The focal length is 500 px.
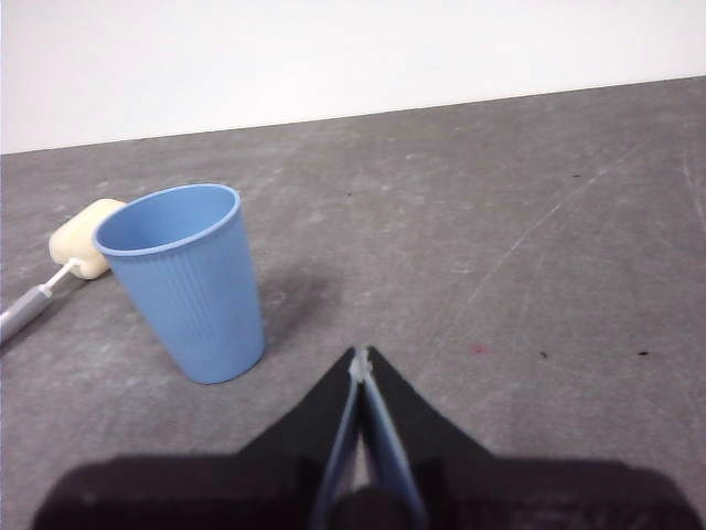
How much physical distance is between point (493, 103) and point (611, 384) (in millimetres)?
514

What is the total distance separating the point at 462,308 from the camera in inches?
13.18

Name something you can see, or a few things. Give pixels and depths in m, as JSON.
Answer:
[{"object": "cup", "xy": [190, 279], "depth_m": 0.264}]

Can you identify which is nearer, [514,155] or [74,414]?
[74,414]

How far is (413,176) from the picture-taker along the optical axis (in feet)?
1.737

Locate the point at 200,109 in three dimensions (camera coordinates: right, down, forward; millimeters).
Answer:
(-256, -243, 791)

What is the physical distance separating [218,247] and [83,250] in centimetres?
23.9

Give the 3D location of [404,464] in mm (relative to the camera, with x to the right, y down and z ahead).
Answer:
(7, 32, 79)

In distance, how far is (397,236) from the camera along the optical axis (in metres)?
0.430

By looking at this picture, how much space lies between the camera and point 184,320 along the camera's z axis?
27.9 centimetres

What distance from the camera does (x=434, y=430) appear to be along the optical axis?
0.087 metres

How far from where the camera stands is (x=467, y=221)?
431mm

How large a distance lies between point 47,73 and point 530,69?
0.739 meters

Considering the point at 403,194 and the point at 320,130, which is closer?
the point at 403,194

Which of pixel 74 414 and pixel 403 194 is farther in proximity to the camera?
pixel 403 194

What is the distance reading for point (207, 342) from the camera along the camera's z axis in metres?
0.293

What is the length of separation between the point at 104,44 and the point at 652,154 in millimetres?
755

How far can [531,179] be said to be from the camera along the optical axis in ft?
1.562
